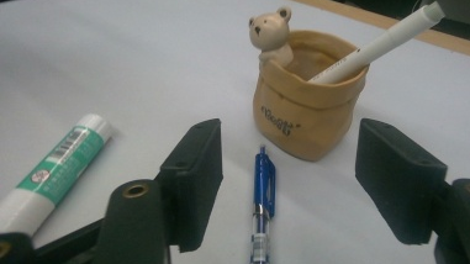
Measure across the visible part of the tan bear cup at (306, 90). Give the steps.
True size ≈ 9.9 cm
Endpoints: (286, 150), (326, 34)
Apparent size = sqrt((326 - 286)^2 + (150 - 34)^2) = 123 px
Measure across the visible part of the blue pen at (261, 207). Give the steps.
True size ≈ 1.4 cm
Endpoints: (254, 207), (274, 208)
Apparent size = sqrt((274 - 254)^2 + (208 - 207)^2) = 20 px
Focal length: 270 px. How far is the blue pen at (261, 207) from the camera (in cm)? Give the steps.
Distance = focal length * true size / apparent size = 270 * 1.4 / 20 = 18.9 cm
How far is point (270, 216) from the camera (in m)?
0.182
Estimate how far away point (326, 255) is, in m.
0.167
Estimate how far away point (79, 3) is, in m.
0.436
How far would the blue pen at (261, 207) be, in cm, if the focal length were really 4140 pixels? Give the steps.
Distance = focal length * true size / apparent size = 4140 * 1.4 / 20 = 289.8 cm
